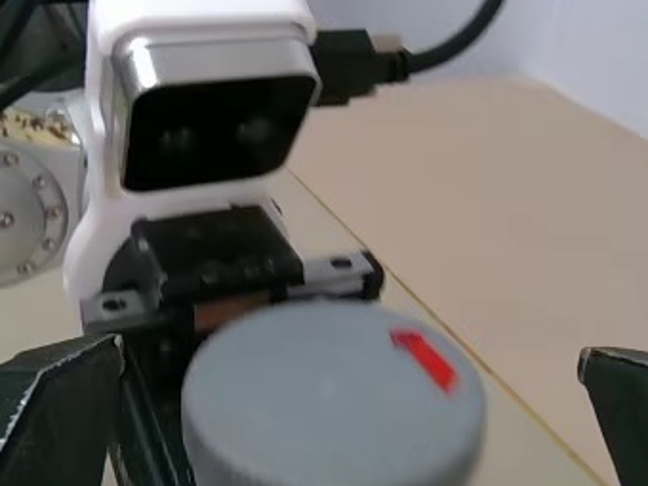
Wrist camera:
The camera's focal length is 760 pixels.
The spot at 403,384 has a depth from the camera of 11.8 cm.
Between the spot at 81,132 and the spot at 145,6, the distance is 9.1 cm.
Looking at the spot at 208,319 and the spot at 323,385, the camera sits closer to the spot at 323,385.
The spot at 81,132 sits 22.8 cm from the camera.
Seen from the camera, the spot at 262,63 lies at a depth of 15.0 cm.
